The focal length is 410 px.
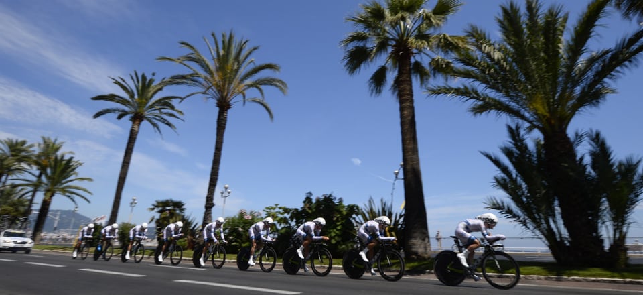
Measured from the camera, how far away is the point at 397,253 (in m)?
10.0

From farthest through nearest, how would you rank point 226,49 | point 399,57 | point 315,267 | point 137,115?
1. point 137,115
2. point 226,49
3. point 399,57
4. point 315,267

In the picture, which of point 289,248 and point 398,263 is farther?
point 289,248

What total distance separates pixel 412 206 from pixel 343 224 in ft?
12.7

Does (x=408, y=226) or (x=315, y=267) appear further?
(x=408, y=226)

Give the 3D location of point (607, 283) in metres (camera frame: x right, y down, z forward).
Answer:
(6.78, 3.22, 9.73)

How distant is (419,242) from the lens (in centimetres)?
1462

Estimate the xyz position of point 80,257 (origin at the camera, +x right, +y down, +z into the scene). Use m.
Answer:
(-13.04, 5.95, 22.12)

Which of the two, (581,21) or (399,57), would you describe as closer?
(581,21)

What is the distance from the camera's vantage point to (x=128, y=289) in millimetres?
7570

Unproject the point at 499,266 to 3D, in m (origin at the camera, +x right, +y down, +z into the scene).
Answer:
(3.70, 2.47, 8.53)

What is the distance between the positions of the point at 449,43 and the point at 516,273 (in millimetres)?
11113

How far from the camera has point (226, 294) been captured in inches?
268

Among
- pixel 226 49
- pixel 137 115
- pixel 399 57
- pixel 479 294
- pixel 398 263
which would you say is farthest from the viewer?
pixel 137 115

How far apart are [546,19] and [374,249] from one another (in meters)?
9.79

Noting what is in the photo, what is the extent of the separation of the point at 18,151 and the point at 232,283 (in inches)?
2082

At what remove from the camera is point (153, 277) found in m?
9.84

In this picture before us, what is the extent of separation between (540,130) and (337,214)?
8.70 metres

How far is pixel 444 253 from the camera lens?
905 centimetres

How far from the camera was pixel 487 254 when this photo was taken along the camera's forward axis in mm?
8688

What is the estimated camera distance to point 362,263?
409 inches

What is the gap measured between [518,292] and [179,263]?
43.7 ft

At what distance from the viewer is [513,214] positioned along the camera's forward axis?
13.2 metres
